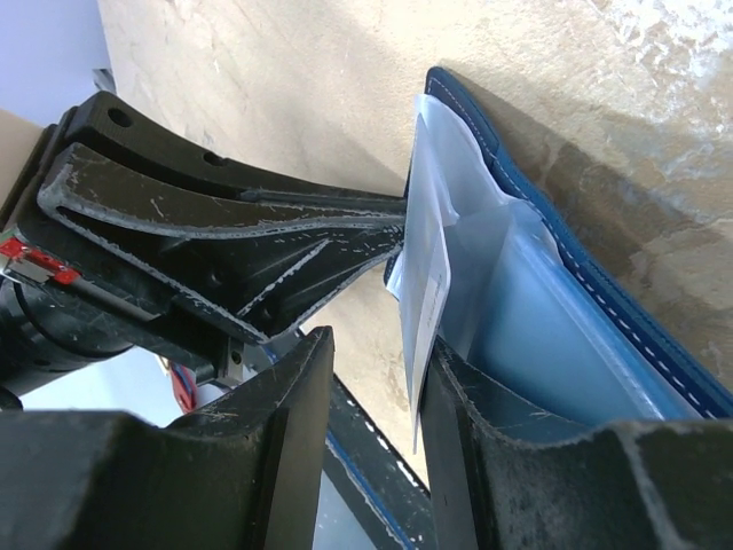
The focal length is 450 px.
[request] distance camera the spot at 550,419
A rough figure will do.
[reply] 7cm
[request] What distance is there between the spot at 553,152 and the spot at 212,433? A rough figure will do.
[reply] 12cm
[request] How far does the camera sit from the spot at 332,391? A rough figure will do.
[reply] 31cm
